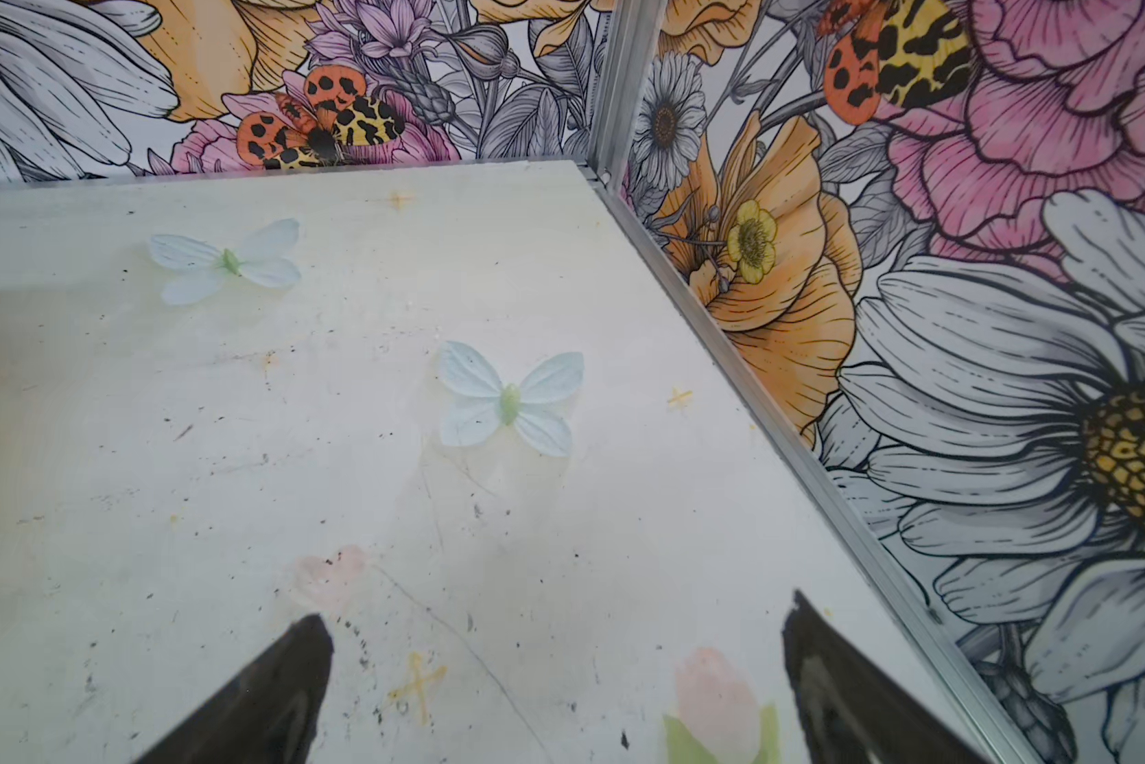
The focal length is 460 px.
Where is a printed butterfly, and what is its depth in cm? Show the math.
Location: (897, 58)
Opposite edges: (819, 34), (959, 19)
Size in pixels = √((959 - 819)² + (34 - 19)²) = 141 px
Physical size ≈ 8.0 cm
Depth = focal length · physical size / size in pixels = 460 · 8.0 / 141 = 26.1 cm
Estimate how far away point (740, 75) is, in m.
0.376
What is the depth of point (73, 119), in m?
0.379
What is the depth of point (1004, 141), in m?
0.237
